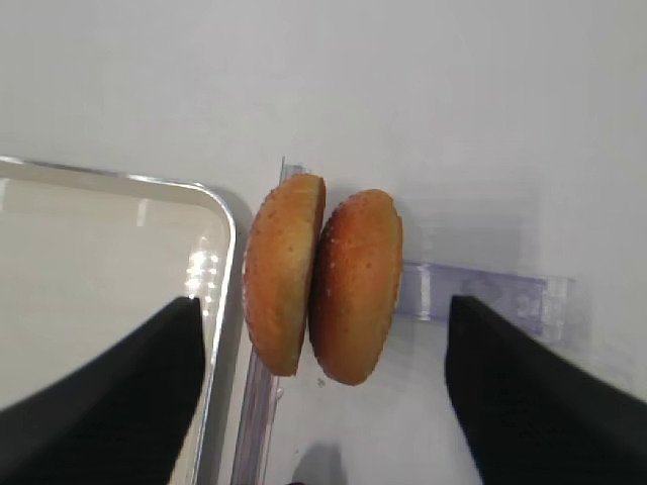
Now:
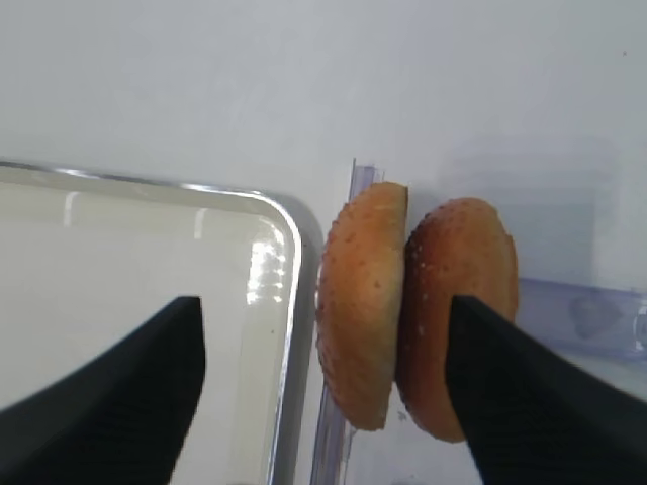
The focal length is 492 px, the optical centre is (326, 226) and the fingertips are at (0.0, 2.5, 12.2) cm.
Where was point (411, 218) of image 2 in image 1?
[329, 207]
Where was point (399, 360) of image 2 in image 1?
[311, 315]
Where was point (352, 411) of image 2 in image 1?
[269, 358]
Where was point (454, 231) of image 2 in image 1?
[357, 213]
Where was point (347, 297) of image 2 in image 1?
[267, 260]
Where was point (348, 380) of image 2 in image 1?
[265, 328]
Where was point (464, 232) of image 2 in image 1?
[365, 213]
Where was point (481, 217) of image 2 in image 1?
[379, 203]
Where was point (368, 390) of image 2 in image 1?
[282, 336]
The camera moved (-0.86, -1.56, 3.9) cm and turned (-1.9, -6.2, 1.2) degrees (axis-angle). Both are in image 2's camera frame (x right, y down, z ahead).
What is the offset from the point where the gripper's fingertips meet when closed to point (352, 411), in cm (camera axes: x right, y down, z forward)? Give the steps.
Same point in image 1: (269, 358)
Lens distortion: small
Corrected for the turn = (269, 358) rotated by (1.9, 6.2, -1.2) degrees = (325, 340)
Disparity in y = 340 − 411 = -71 px
Pixels from centre = 340 − 226 = 114 px
Depth = (focal length × move down − pixels from centre × move ahead) / disparity = (492 × (-1.56) − 114 × 3.9) / (-71) = (-767.52 − 444.6) / (-71) = -1212.12 / (-71) = 17.1 cm
Right of the camera = (x − centre x) × depth / focal length = (352 − 326) × 17.1 / 492 = 0.9 cm
Down from the camera = (y − centre y) × depth / focal length = (411 − 226) × 17.1 / 492 = 6.4 cm
Offset = (right, down, depth) − fingertips = (0.9, 6.4, 17.1) − (0.0, 2.5, 12.2) = (0.9, 3.9, 4.9) cm
If I closed now, would that point be between the fingertips? no
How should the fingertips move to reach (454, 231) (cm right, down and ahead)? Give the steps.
Same point in image 1: (357, 213)
Lens distortion: small
Corrected for the turn = (357, 213) rotated by (1.9, 6.2, -1.2) degrees = (411, 195)
Disparity in x = 411 − 454 = -43 px
Pixels from centre = 411 − 326 = 85 px
Depth = (focal length × move right − pixels from centre × move ahead) / disparity = (492 × (-0.86) − 85 × 3.9) / (-43) = (-423.12 − 331.5) / (-43) = -754.62 / (-43) = 17.5 cm
Right of the camera = (x − centre x) × depth / focal length = (454 − 326) × 17.5 / 492 = 4.6 cm
Down from the camera = (y − centre y) × depth / focal length = (231 − 226) × 17.5 / 492 = 0.2 cm
Offset = (right, down, depth) − fingertips = (4.6, 0.2, 17.5) − (0.0, 2.5, 12.2) = (4.6, -2.3, 5.3) cm
If I closed now, would that point be between the fingertips? no
